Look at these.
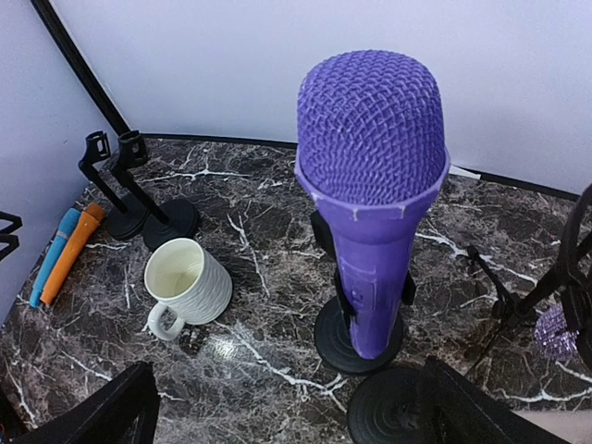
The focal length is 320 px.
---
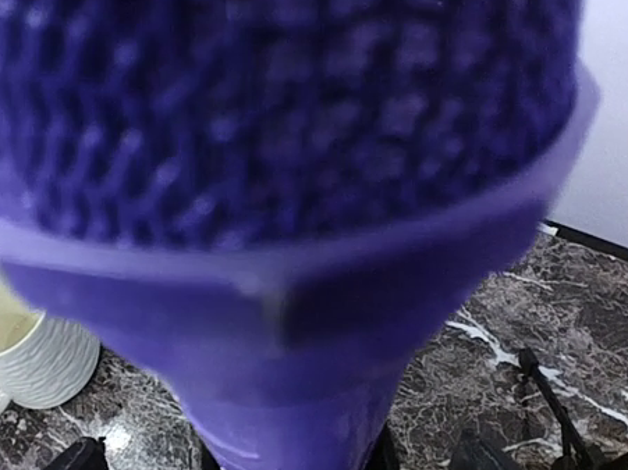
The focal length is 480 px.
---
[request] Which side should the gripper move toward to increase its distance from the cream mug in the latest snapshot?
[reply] right
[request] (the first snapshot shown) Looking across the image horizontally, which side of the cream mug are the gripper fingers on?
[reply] right
